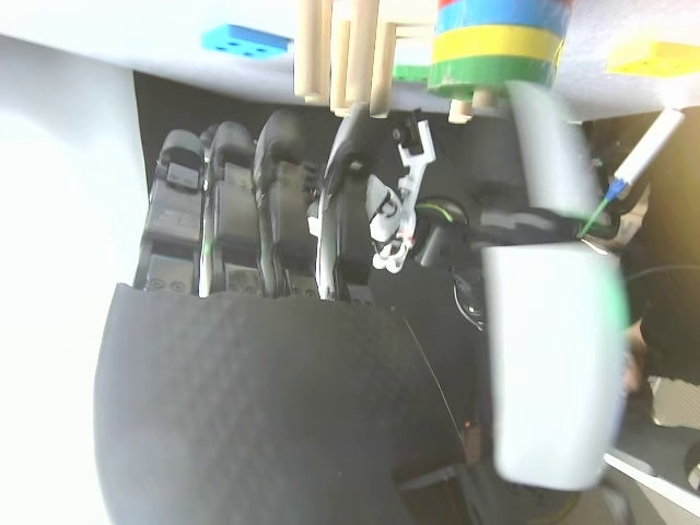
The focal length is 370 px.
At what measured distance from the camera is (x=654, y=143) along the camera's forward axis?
1.330 feet

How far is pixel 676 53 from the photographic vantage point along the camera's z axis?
0.624ft
